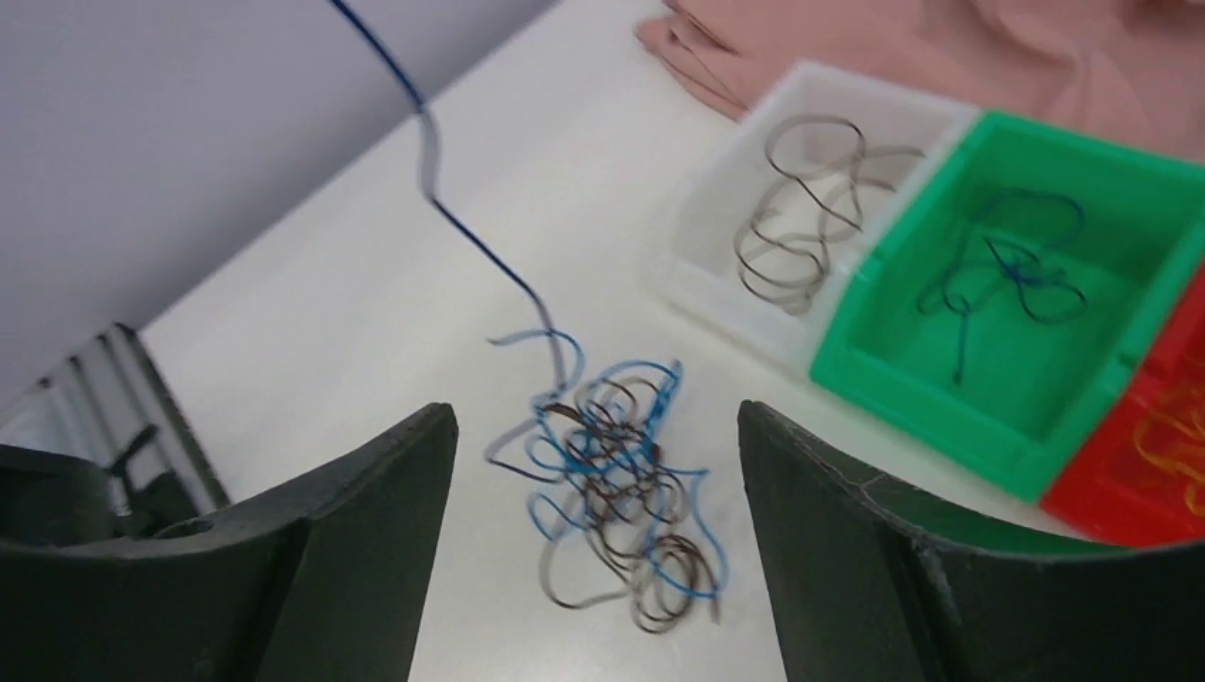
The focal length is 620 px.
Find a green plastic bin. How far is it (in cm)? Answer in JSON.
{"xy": [1022, 398], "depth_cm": 33.4}
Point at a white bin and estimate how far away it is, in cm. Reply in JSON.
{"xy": [905, 117], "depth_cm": 37.6}
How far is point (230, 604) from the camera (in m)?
0.060
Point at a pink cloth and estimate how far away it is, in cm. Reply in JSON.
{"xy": [1090, 64], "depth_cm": 40.9}
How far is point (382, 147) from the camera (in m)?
0.616
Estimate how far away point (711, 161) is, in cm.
38.4
